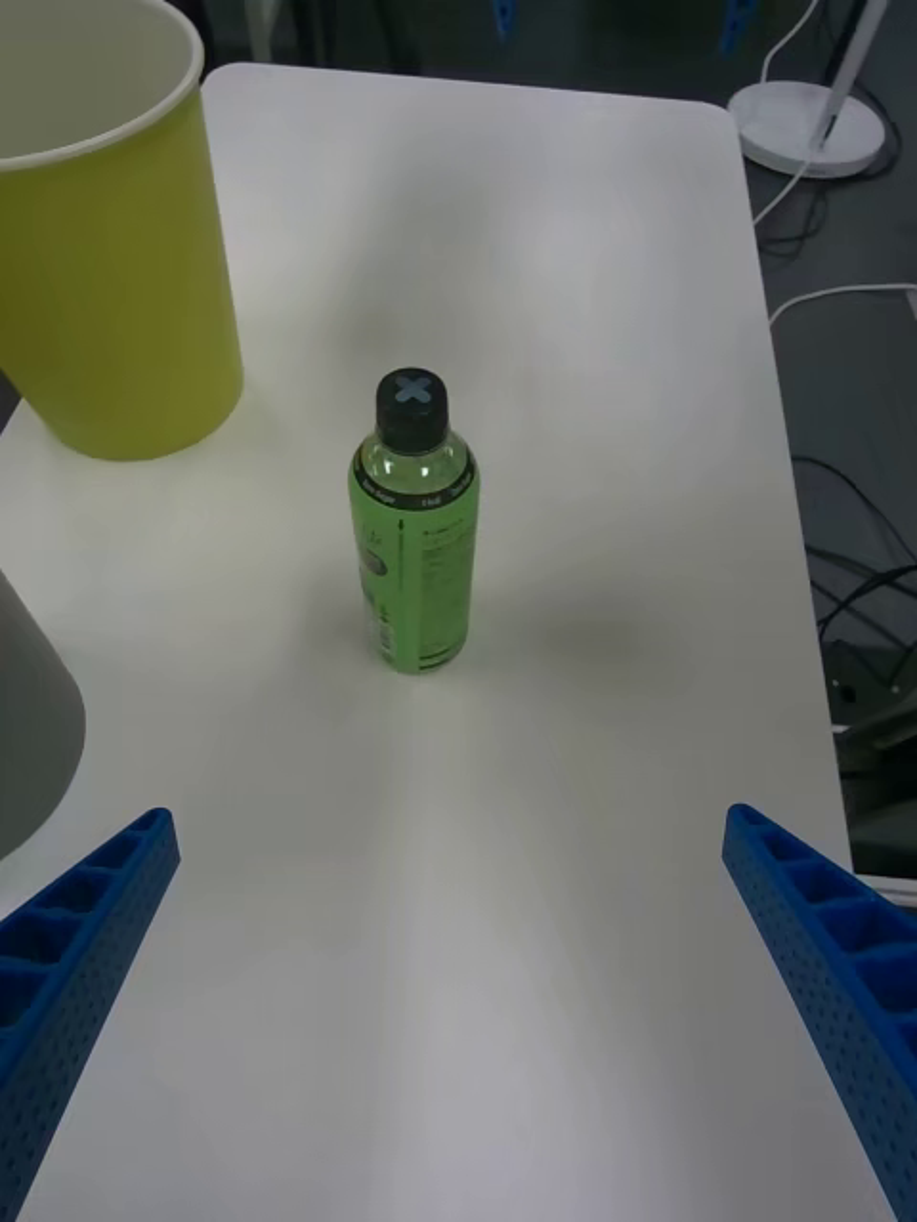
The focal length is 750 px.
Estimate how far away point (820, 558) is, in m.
1.560
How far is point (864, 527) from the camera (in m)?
1.600
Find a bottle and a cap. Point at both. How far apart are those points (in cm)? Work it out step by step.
Bottle: at (411, 493), depth ≈ 33.2 cm
Cap: at (405, 409), depth ≈ 30.5 cm
Difference in the image plane ≈ 3.0 cm
Depth difference = 33.2 − 30.5 = 2.7 cm
Total distance = √(difference in the image plane² + depth difference²) = √(3.0² + 2.7²) = 4.0 cm
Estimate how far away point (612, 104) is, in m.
0.849
